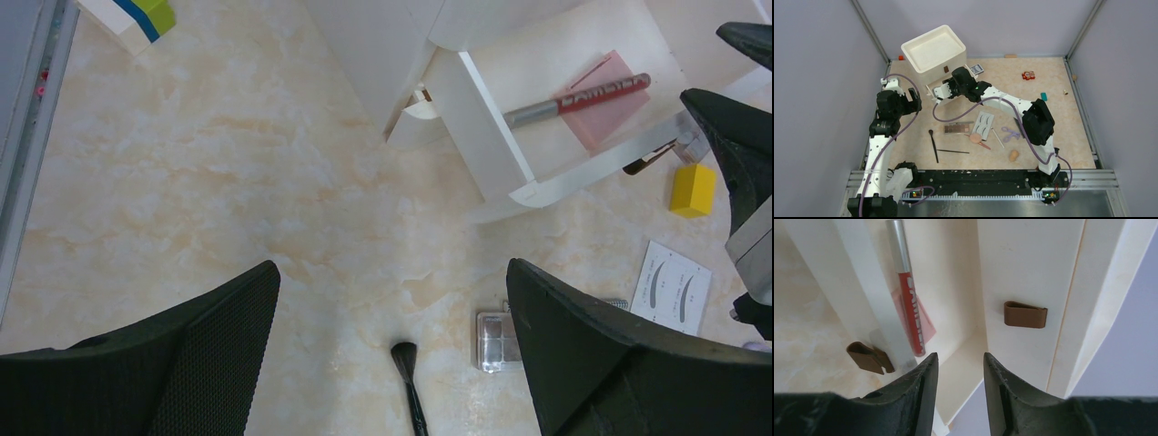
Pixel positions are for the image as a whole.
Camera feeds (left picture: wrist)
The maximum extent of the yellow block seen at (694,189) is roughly 56 mm.
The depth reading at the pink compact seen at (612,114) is 309 mm.
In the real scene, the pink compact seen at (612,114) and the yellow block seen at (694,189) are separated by 174 mm, point to point.
